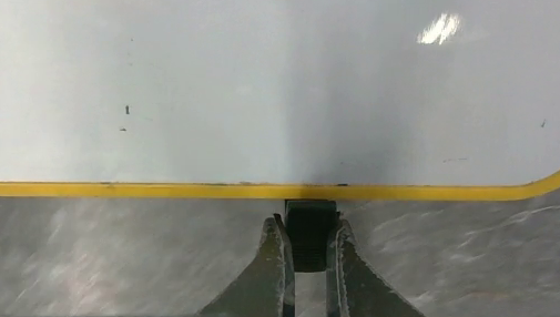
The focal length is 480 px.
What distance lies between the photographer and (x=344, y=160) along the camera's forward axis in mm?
125

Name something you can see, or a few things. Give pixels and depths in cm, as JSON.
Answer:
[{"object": "board", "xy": [294, 41], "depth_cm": 10.1}]

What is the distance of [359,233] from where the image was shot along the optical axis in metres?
0.177

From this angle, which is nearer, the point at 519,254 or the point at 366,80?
the point at 366,80

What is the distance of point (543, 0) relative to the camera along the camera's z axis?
9.4 centimetres

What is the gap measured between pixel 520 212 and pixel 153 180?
0.134m

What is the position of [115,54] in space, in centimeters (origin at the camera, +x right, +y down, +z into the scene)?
(-3.4, -2.2, 10.5)

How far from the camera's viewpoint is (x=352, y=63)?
0.105 metres

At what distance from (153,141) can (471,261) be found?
0.415 feet

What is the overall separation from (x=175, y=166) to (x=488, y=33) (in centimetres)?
8.3

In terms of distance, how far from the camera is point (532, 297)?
0.179 meters

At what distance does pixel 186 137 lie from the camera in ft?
0.399

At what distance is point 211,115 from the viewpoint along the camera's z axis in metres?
0.116

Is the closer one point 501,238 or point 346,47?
point 346,47

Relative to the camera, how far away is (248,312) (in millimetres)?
79

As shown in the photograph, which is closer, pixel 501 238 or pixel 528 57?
pixel 528 57

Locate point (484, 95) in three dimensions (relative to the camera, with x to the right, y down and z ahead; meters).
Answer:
(0.048, -0.015, 0.110)

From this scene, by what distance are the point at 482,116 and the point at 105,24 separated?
0.087m
